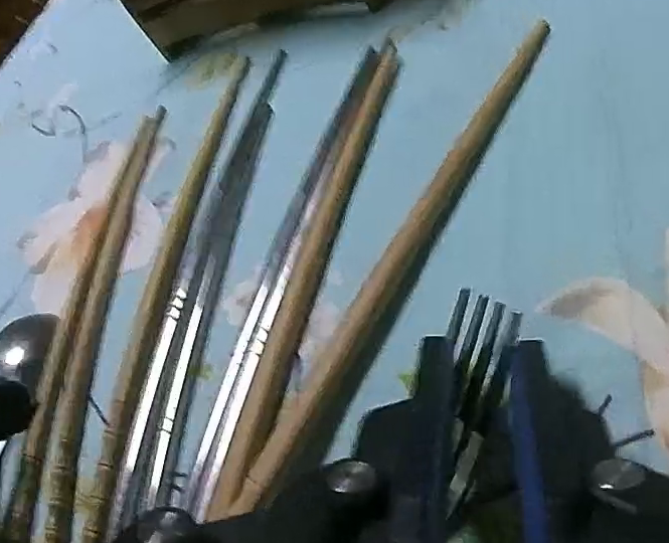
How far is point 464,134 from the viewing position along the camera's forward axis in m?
0.168

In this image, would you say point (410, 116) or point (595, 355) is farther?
point (410, 116)

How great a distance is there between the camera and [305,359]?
0.519ft

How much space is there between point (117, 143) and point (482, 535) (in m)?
0.241

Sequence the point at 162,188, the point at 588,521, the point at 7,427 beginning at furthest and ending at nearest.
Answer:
1. the point at 162,188
2. the point at 7,427
3. the point at 588,521

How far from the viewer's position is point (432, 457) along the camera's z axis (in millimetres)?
92

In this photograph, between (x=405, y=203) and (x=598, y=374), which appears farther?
(x=405, y=203)

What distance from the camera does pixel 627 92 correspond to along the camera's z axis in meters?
0.150

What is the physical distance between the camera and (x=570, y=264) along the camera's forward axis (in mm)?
132

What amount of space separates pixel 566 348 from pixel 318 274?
7.3 centimetres

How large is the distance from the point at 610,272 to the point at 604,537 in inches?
2.86

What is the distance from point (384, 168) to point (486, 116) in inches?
1.32

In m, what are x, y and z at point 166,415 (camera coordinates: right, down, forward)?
(-0.049, 0.041, 0.170)

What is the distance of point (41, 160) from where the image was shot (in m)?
0.321

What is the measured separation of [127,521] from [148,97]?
0.207m

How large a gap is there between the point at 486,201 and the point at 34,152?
28.8 cm

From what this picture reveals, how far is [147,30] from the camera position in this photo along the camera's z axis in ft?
0.967

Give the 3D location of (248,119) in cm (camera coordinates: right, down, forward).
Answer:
(-3.4, -5.7, 23.0)

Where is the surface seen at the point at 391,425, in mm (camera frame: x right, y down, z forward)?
(9, 26, 102)

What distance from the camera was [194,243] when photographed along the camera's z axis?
20.6cm

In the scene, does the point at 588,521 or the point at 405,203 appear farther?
the point at 405,203

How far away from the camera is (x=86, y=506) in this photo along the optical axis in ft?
0.548

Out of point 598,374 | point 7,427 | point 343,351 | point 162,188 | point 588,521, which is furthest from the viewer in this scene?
point 162,188
